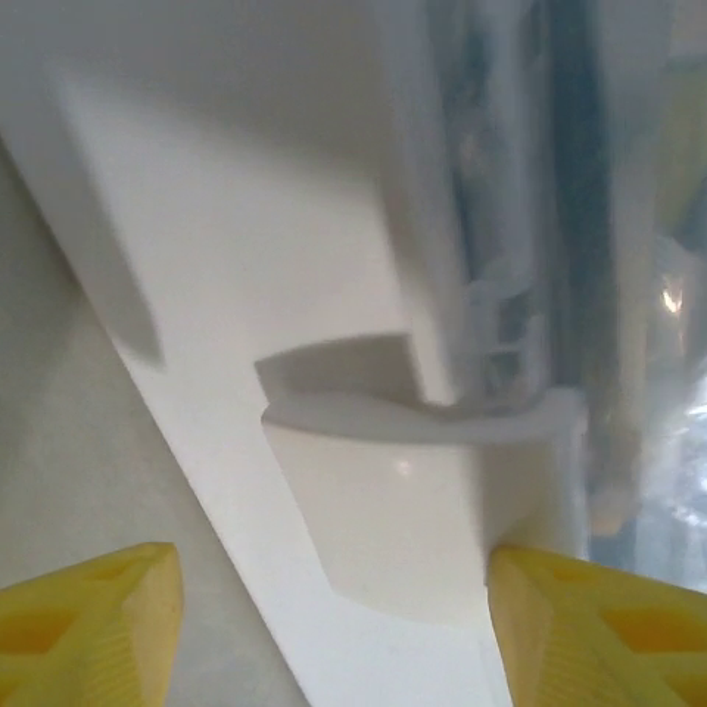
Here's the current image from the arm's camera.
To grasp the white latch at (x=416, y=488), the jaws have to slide right.
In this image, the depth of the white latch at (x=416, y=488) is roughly 8.8 cm.
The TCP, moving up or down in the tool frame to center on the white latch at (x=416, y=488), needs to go 1.6 cm up.
